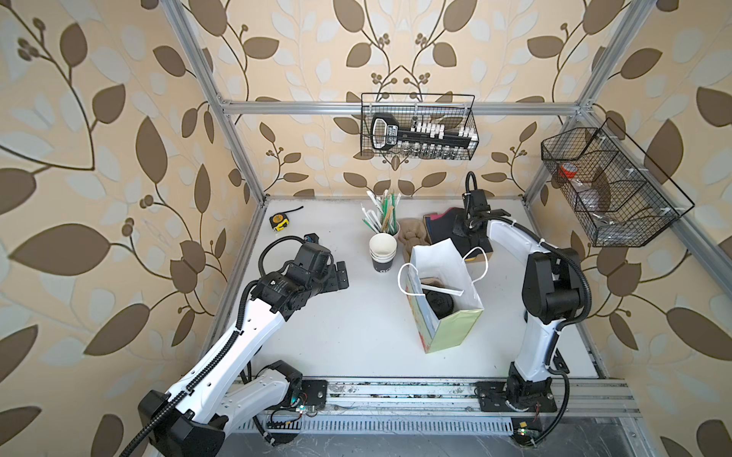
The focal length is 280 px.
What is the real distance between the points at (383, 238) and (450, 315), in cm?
35.7
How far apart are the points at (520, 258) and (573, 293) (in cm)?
11.0
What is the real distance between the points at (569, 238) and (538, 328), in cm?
60.4
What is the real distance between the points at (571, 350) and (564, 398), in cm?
16.7
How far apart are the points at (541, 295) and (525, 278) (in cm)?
4.9
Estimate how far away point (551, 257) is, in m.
0.562
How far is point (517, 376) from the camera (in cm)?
66.9
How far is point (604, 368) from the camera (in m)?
0.844
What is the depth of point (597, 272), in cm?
88.2
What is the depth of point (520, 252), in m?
0.597
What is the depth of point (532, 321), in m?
0.581
